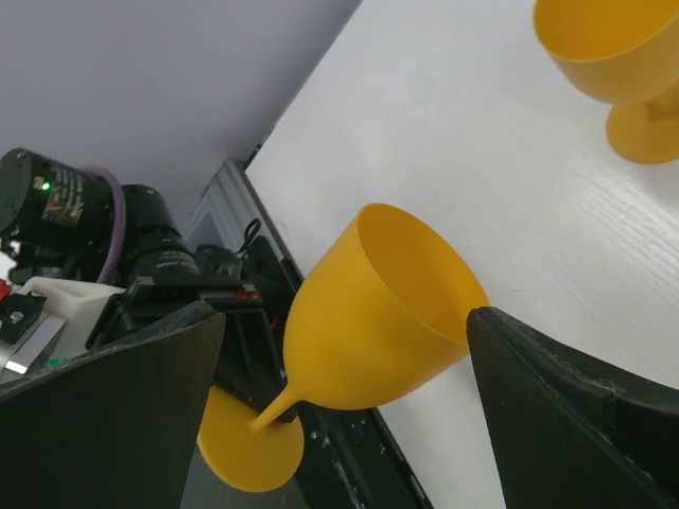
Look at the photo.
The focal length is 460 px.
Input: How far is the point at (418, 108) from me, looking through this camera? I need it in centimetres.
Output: ~53.1 centimeters
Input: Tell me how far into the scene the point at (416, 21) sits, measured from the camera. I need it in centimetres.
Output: ~56.0 centimeters
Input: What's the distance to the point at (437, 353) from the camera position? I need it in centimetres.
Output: ~18.7 centimeters
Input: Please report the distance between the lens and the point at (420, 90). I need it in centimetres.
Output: ~53.3 centimeters
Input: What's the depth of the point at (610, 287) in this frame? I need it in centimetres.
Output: ~35.9 centimeters
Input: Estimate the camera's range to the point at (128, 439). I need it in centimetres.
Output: ~8.8 centimeters
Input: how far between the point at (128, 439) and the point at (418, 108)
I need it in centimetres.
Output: ~50.7 centimeters
